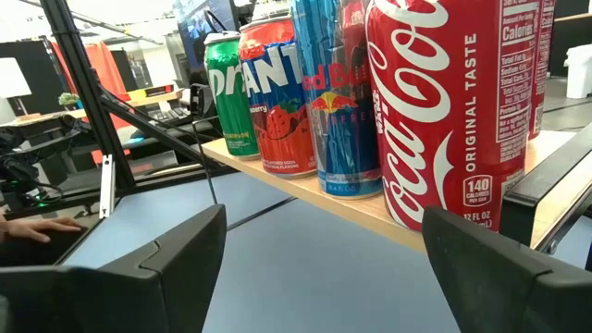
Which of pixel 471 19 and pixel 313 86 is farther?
pixel 313 86

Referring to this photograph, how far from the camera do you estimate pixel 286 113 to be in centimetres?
26.6

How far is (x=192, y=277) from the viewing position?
7.8cm

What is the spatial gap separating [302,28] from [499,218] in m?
0.16

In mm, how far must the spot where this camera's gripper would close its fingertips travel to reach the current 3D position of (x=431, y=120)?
76

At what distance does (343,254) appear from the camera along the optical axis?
420mm

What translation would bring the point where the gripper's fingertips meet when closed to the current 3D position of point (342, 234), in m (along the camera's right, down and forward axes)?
(0.058, 0.085, 0.356)

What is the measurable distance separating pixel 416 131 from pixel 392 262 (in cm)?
28.3

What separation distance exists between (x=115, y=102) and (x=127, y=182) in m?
0.21

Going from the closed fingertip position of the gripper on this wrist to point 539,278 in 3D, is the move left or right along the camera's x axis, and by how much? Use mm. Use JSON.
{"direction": "right", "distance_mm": 39}

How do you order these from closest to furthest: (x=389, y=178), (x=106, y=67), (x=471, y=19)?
(x=471, y=19) < (x=389, y=178) < (x=106, y=67)

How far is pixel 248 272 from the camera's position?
42.0cm

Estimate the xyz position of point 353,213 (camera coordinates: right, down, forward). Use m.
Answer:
(0.039, 0.032, 0.212)

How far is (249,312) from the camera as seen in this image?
348 mm

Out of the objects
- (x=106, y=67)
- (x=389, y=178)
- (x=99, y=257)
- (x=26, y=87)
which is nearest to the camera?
(x=389, y=178)

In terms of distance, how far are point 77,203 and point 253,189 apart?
0.51m

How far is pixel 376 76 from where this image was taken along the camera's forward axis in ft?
0.53

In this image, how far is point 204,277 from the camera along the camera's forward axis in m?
0.09

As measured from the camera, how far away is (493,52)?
128 millimetres

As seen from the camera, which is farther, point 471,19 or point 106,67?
point 106,67

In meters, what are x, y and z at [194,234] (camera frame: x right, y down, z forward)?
(-0.027, 0.017, 0.078)

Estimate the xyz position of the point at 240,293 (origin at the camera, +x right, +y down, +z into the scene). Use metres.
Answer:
(-0.074, 0.161, 0.380)

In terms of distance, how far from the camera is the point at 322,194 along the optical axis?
24.1cm

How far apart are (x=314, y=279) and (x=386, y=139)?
10.81 inches

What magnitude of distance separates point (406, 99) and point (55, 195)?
1003mm

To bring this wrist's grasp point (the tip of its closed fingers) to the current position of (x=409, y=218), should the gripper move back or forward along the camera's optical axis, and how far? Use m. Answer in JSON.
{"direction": "forward", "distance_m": 0.063}

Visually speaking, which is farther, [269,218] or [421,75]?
[269,218]
